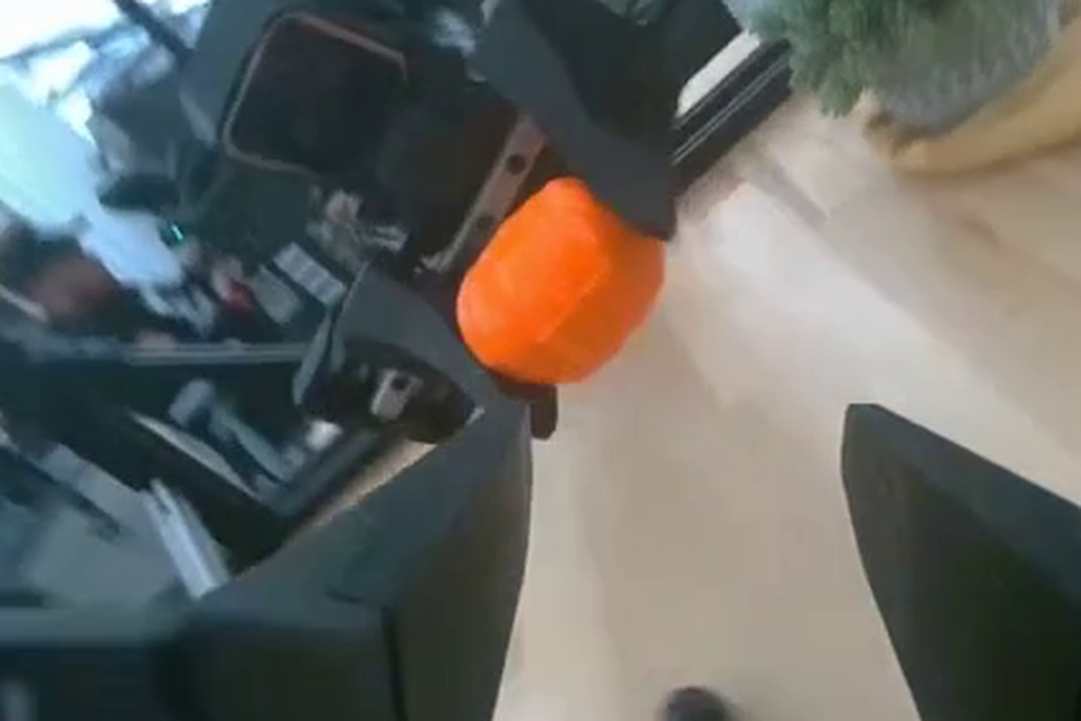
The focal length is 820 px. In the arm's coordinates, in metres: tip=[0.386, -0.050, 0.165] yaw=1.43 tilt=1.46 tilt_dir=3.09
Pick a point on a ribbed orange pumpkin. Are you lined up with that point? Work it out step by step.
Ribbed orange pumpkin: pixel (562, 285)
Spot straight below the gripper: below the picture
Offset right in the picture ≈ -0.030 m
Offset up in the picture ≈ 0.080 m
Picture right, in the arm's axes = (cos(yaw), sin(yaw)) = (cos(1.43), sin(1.43)) = (0.140, 0.990)
Picture up, in the arm's axes = (-sin(yaw), cos(yaw)) = (-0.990, 0.140)
Move = offset right × picture right + offset up × picture up = -0.030 × (0.140, 0.990) + 0.080 × (-0.990, 0.140) = (-0.083, -0.018) m
Target = tip + move = (0.386, -0.050) + (-0.083, -0.018) = (0.303, -0.068) m
Distance to move = √((-0.083)² + (-0.018)²) = 0.085 m
Lined up (within 0.02 m)? 0.085 ≥ 0.02, so no
